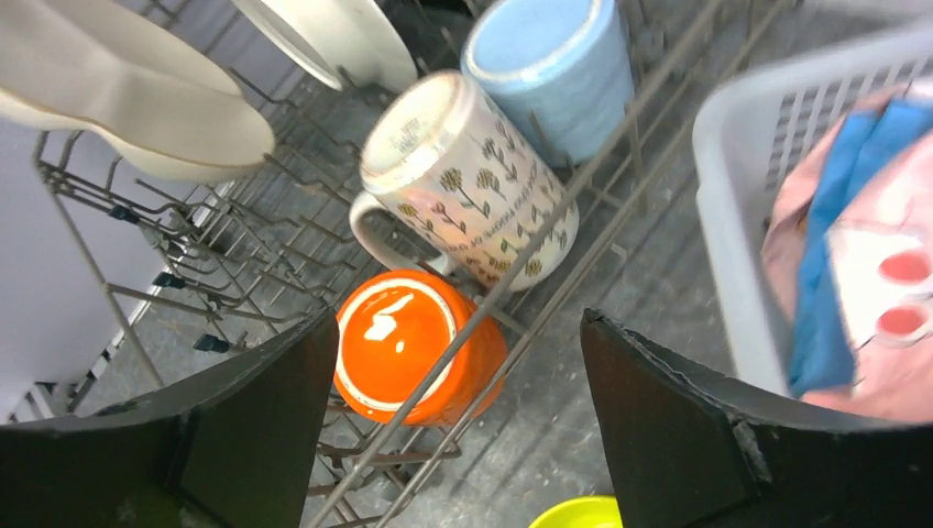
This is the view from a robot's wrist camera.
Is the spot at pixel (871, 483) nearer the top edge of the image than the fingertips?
no

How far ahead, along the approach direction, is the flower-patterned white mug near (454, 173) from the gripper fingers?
10.7 centimetres

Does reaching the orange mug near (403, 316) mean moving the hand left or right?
left

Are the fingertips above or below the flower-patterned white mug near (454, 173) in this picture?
below

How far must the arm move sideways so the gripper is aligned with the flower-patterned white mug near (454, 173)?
left: 0.3 centimetres

